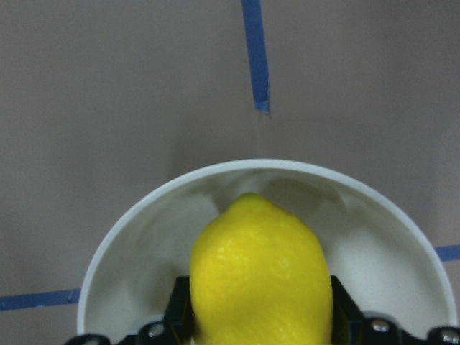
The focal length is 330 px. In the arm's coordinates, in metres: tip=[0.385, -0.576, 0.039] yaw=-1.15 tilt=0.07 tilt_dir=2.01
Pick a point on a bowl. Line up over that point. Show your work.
Bowl: at (143, 216)
Spot straight below the gripper: (256, 292)
Error right in the image: about -0.057 m
Error up in the image: about 0.036 m
Image right, in the arm's axes = (cos(yaw), sin(yaw)) = (cos(-1.15), sin(-1.15)) = (0.408, -0.913)
Image up, in the arm's axes = (-sin(yaw), cos(yaw)) = (0.913, 0.408)
Move = error right * image right + error up * image up = -0.057 * (0.408, -0.913) + 0.036 * (0.913, 0.408) = (0.010, 0.067) m
Target = tip + move = (0.385, -0.576) + (0.010, 0.067) = (0.395, -0.509) m
Length of the move = sqrt(0.010^2 + 0.067^2) = 0.068 m
Lined up before moving (within 0.02 m)? 0.068 >= 0.02, so no
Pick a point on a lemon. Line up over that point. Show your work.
Lemon: at (259, 272)
Spot straight below the gripper: (256, 292)
Error right in the image: about 0.002 m
Error up in the image: about 0.023 m
Image right, in the arm's axes = (cos(yaw), sin(yaw)) = (cos(-1.15), sin(-1.15)) = (0.408, -0.913)
Image up, in the arm's axes = (-sin(yaw), cos(yaw)) = (0.913, 0.408)
Move = error right * image right + error up * image up = 0.002 * (0.408, -0.913) + 0.023 * (0.913, 0.408) = (0.022, 0.008) m
Target = tip + move = (0.385, -0.576) + (0.022, 0.008) = (0.407, -0.568) m
Length of the move = sqrt(0.022^2 + 0.008^2) = 0.023 m
Lined up before moving (within 0.02 m)? 0.023 >= 0.02, so no
